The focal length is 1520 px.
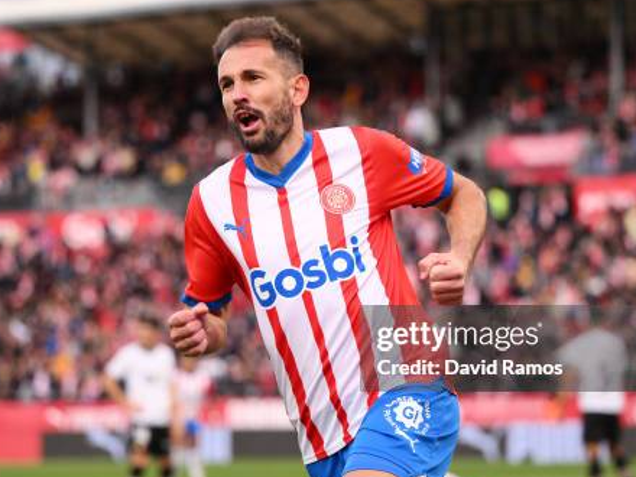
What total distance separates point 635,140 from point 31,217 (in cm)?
1566

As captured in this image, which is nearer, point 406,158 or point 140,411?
point 406,158

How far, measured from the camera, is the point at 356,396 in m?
5.84

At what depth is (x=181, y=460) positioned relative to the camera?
29.0 m

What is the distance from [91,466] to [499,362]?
23610 mm

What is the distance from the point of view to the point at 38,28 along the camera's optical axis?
41898mm

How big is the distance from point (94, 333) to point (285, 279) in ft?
87.4

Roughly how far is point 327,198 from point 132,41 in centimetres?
3840

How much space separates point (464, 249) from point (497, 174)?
90.7 ft

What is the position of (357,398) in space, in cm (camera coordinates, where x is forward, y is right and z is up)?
(584, 15, -61)

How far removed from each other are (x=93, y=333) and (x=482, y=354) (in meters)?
26.9

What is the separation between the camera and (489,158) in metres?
35.2

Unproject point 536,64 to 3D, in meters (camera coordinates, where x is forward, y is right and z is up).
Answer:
(37.68, 5.41, 4.31)

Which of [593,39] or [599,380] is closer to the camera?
[599,380]

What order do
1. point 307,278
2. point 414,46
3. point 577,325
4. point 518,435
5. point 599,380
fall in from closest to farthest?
point 307,278
point 577,325
point 599,380
point 518,435
point 414,46

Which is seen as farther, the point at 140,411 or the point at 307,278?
the point at 140,411

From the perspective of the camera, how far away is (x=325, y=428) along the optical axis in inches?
232

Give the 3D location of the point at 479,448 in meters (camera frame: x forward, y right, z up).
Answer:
(27.44, 2.91, -3.80)

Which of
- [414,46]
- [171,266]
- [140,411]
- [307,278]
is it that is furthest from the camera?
[414,46]

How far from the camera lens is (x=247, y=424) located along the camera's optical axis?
94.9 ft

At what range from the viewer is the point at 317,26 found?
41.6m

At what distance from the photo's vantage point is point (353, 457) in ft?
18.4

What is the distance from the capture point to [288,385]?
5.98m
